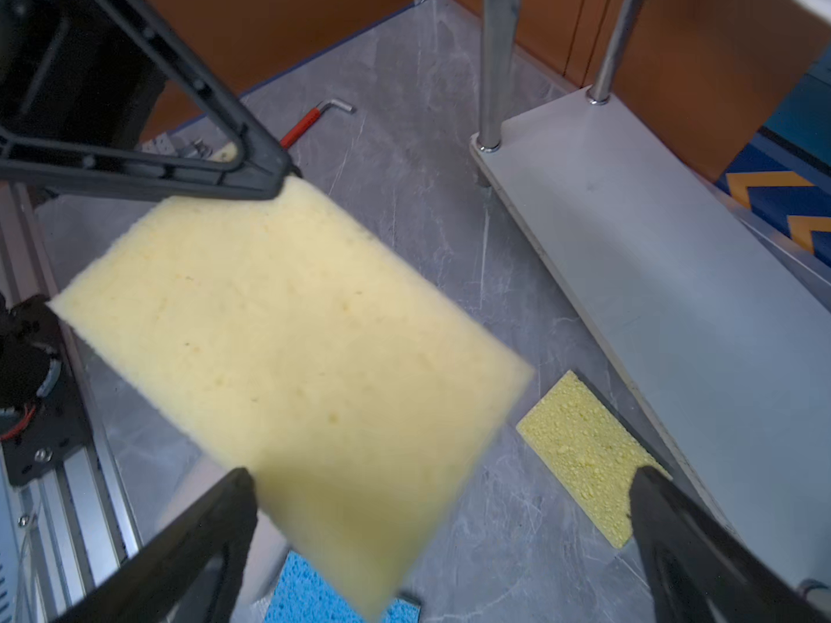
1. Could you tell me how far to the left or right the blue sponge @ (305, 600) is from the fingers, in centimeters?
Left 11.4 centimeters
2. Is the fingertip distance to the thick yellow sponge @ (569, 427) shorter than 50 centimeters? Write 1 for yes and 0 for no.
1
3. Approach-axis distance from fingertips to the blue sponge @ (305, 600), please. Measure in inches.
4.3 inches
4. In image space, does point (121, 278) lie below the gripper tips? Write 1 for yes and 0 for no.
0
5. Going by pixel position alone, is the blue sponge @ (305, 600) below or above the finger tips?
Below
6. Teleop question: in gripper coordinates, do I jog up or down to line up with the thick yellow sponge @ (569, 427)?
Down
